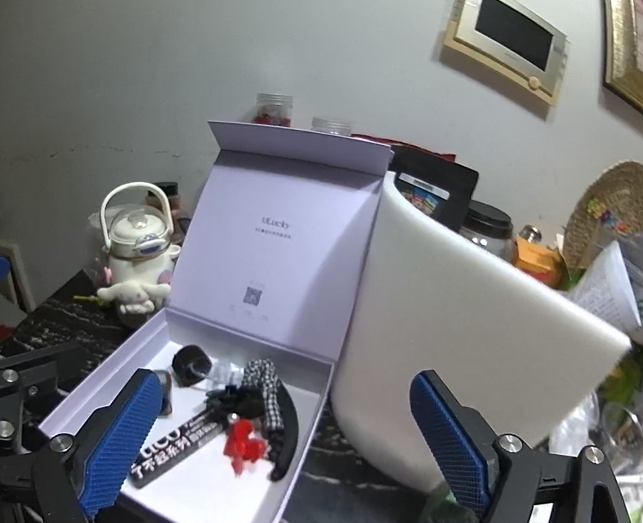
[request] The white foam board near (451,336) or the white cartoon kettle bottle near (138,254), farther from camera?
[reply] The white cartoon kettle bottle.
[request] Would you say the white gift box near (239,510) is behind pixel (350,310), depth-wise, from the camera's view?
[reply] Nope.
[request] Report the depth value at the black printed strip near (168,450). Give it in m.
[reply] About 0.25 metres.
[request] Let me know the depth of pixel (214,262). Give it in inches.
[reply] About 15 inches.
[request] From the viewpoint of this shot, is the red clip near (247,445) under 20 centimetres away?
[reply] Nope.
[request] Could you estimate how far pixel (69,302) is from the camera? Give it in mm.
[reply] About 428 millimetres.
